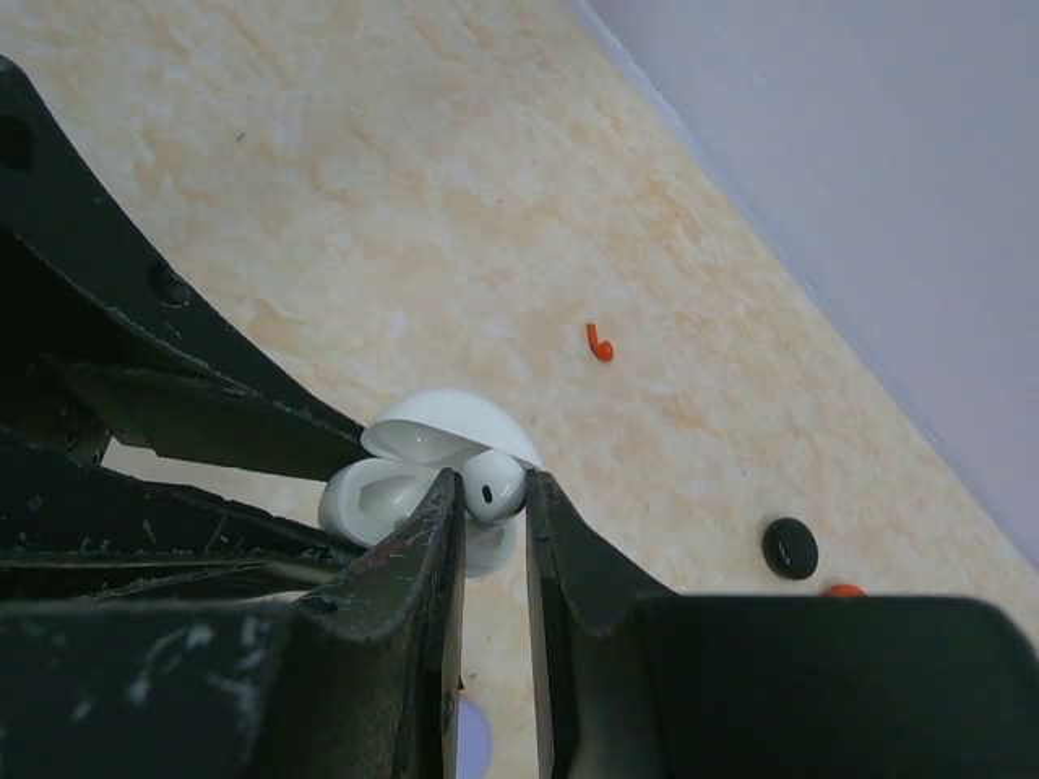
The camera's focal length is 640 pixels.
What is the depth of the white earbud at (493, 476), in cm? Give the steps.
Physical span ≈ 1.6 cm
Endpoints: (490, 450), (499, 519)
Span in pixels = √((499 - 490)² + (519 - 450)²) = 70 px
Depth = focal length · physical span / span in pixels = 640 · 1.6 / 70 = 14.6 cm
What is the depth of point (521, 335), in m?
0.46
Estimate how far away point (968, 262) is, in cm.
56.0
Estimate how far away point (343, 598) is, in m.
0.08
